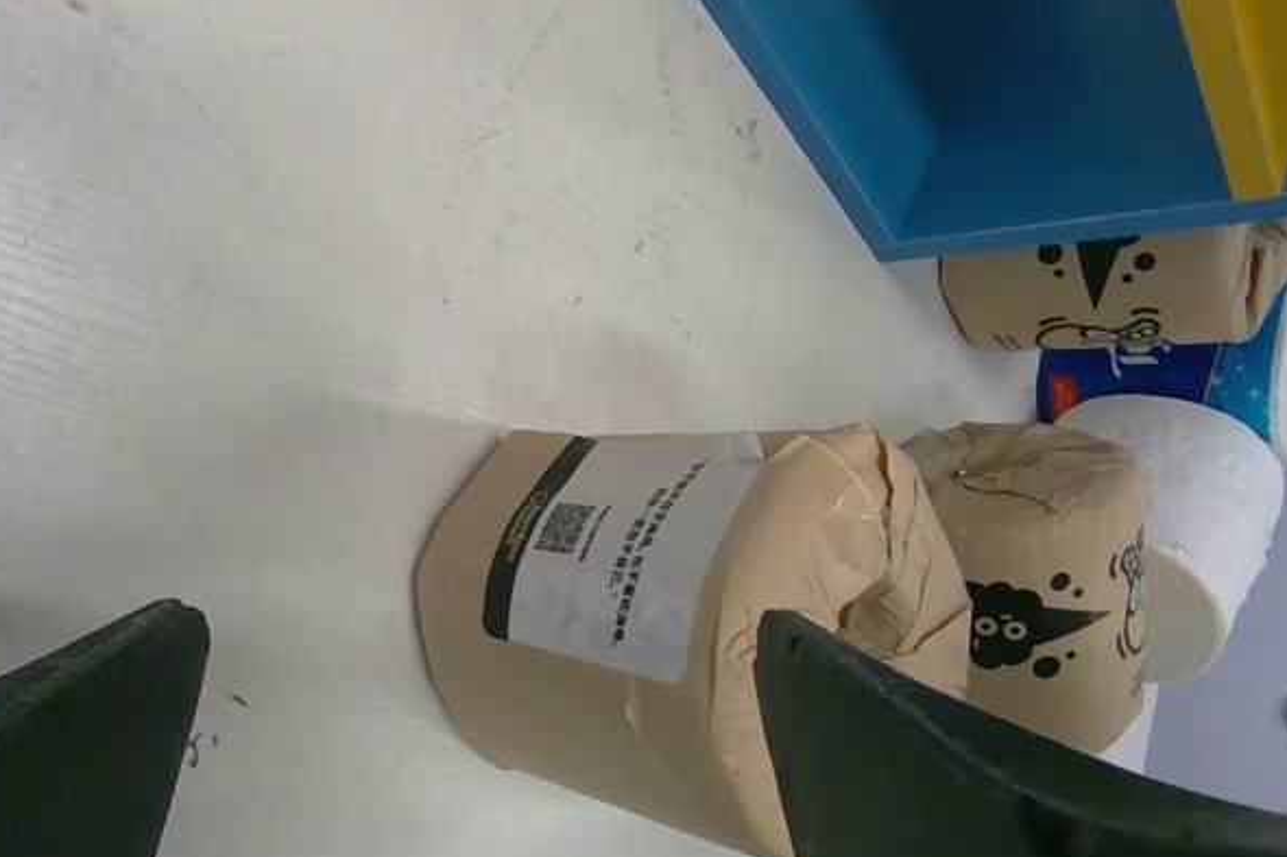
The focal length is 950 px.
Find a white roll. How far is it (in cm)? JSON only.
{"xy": [1209, 463], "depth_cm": 44.2}
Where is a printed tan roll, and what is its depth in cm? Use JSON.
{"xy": [618, 550], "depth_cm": 21.9}
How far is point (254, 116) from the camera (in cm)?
23.3
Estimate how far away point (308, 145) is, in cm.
24.2
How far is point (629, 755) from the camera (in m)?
0.21
